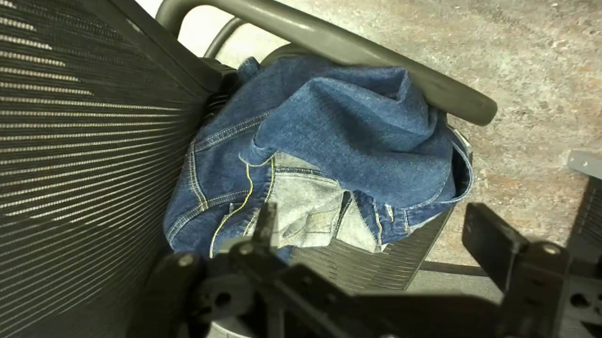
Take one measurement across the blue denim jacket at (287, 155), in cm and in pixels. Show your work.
Physical size: about 35.9 cm
Endpoints: (187, 158), (466, 150)
Size in the image = sqrt((466 - 187)^2 + (158 - 150)^2) = 279 px
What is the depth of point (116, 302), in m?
0.507
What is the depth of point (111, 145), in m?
0.346
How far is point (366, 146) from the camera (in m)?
0.319
